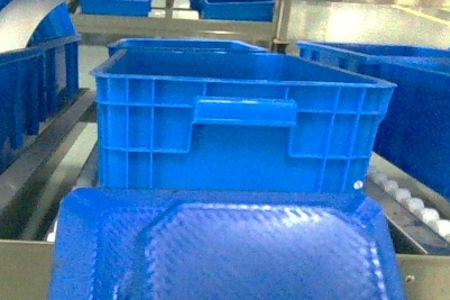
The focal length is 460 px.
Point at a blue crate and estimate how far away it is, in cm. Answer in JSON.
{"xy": [191, 119], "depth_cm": 47.0}
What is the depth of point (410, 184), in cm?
75.7
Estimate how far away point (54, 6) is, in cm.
78.6
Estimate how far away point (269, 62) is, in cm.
85.4
